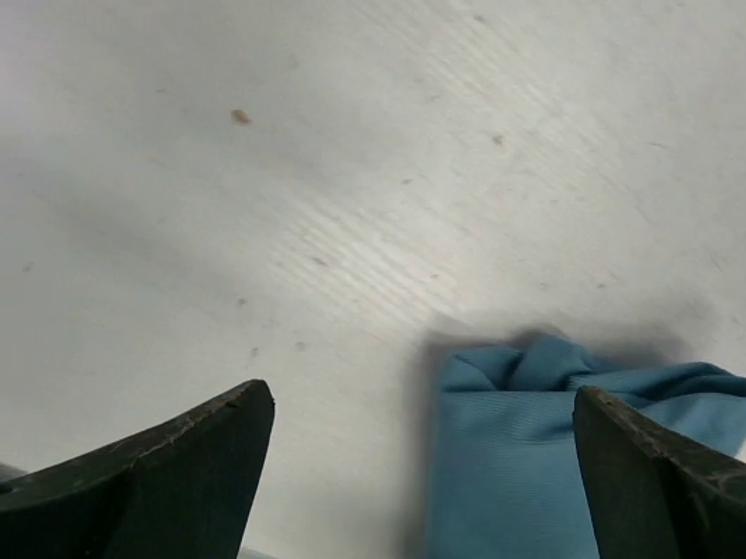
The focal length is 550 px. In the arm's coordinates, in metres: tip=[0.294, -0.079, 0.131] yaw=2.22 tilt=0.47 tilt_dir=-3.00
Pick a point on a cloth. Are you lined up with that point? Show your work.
Cloth: pixel (511, 548)
Spot straight below the gripper: (367, 255)
Offset right in the picture ≈ 0.064 m
Offset up in the picture ≈ -0.158 m
Picture right, in the arm's axes = (cos(yaw), sin(yaw)) = (cos(2.22), sin(2.22)) = (-0.605, 0.797)
Picture up, in the arm's axes = (-sin(yaw), cos(yaw)) = (-0.797, -0.605)
Move = offset right × picture right + offset up × picture up = 0.064 × (-0.605, 0.797) + (-0.158) × (-0.797, -0.605) = (0.087, 0.147) m
Goal = tip + move = (0.294, -0.079) + (0.087, 0.147) = (0.381, 0.068) m
Distance to move = √(0.087² + 0.147²) = 0.171 m
Lined up (within 0.02 m)? 0.171 ≥ 0.02, so no
